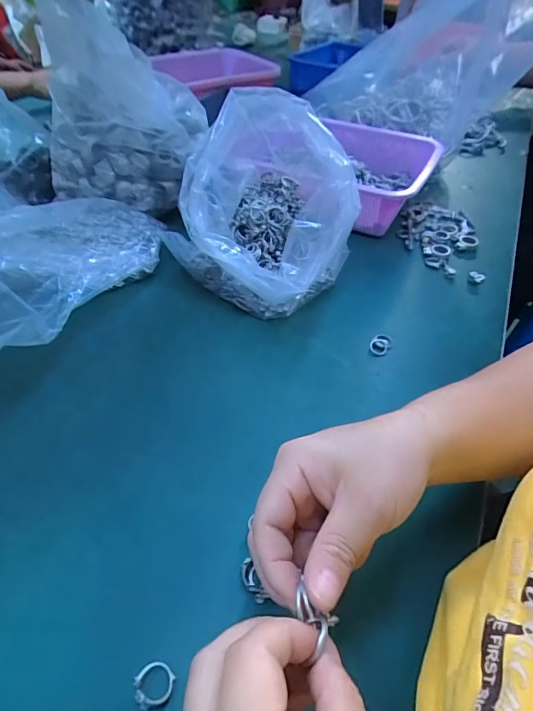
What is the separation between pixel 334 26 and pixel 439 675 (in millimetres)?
1133

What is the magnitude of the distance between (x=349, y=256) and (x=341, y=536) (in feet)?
1.41

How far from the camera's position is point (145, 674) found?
25.5cm

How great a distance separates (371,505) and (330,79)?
74.3 centimetres

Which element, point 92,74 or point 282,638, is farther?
point 92,74

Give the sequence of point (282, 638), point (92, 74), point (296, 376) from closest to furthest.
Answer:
point (282, 638) < point (296, 376) < point (92, 74)

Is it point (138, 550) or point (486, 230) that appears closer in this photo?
point (138, 550)

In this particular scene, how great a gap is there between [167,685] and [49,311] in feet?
1.11

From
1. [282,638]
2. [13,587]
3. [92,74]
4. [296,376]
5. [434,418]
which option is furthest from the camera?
[92,74]

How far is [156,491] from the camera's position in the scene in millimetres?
346

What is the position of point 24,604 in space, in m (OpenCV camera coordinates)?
(-0.161, 0.165, 0.286)

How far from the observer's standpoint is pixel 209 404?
16.27 inches

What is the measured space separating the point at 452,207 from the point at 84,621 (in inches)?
26.27

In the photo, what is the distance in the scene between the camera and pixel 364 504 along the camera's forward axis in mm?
206

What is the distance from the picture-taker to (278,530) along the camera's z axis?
0.21 m

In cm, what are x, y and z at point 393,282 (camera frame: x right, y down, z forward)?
(16.1, -9.3, 54.5)

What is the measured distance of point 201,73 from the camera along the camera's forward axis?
0.97 meters

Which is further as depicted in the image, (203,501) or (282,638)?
(203,501)

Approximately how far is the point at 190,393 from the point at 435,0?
0.58 m

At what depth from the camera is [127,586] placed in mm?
294

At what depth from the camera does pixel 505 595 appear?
8.07 inches

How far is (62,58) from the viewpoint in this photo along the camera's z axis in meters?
0.51

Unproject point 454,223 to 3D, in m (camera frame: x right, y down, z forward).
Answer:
(0.268, -0.188, 0.615)
